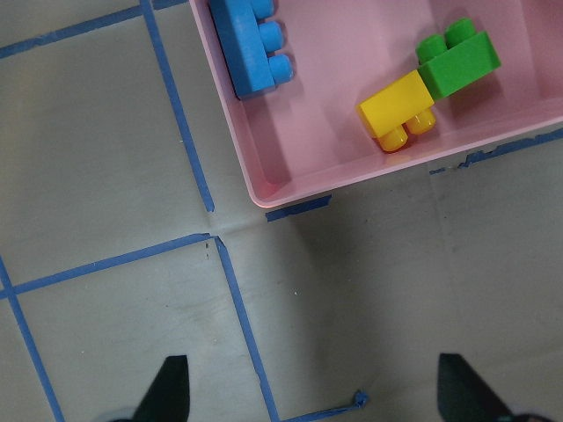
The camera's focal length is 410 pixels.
> Could you estimate how far the surface at (523,83) is from the camera? Roughly is fine.
Around 423 mm.
> Depth to the surface at (145,224), please. Roughly is fine.
Around 442 mm.
> I want to know how far the surface at (426,228) is from the camera. Roughly is fine.
Around 446 mm.
> Camera distance of the surface at (382,207)? Roughly is fine.
Around 442 mm.
> What depth does the camera see the surface at (494,92) at? Roughly is fine.
Around 424 mm.
> depth of the surface at (398,308)
Roughly is fine.
Around 458 mm.
> Estimate the distance from the camera to the surface at (209,307). Roughly is fine.
Around 456 mm.
